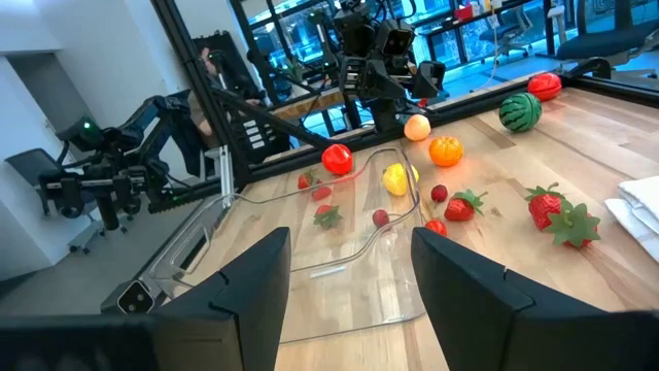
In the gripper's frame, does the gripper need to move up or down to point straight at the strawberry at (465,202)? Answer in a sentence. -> In gripper coordinates, the vertical direction toward the strawberry at (465,202) is down.
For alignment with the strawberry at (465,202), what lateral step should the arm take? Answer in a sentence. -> The left-right offset of the strawberry at (465,202) with respect to the end effector is 5.9 inches right.
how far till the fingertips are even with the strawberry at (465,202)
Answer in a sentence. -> To be level with the strawberry at (465,202), the gripper must still advance 10.3 inches.
